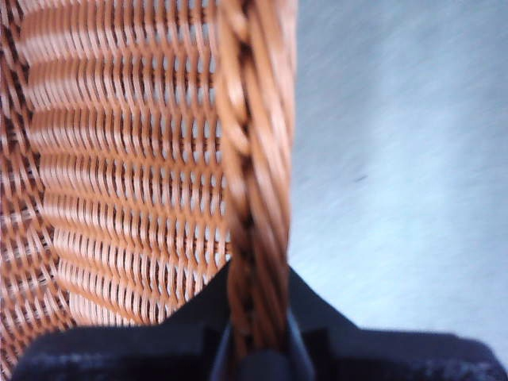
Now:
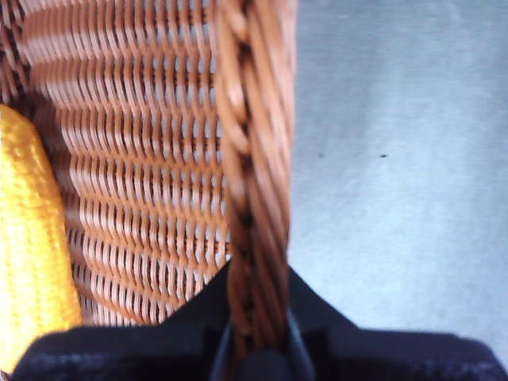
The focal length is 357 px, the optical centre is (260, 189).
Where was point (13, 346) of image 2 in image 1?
hidden
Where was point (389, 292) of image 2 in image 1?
[387, 296]
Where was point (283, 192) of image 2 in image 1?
moved
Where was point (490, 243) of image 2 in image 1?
[482, 246]
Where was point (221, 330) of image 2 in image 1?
on the gripper
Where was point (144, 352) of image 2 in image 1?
on the gripper
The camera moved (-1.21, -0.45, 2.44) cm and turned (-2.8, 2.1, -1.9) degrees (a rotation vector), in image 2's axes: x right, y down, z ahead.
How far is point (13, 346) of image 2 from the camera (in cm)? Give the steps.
In image 1: hidden, so can't triangulate
Depth ≈ 19.4 cm
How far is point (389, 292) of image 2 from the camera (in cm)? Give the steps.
In image 1: (387, 296)
Lens distortion: small
Corrected for the turn = (387, 296) rotated by (2.8, -2.1, 1.9) degrees = (368, 280)
Parallax in x = 368 - 389 = -21 px
Pixels from centre = 368 - 260 = 108 px
Depth = (focal length · move right - pixels from centre · move ahead) / parallax = (357 · (-1.21) - 108 · 2.44) / (-21) = (-431.97 - 263.52) / (-21) = -695.49 / (-21) = 33.1 cm
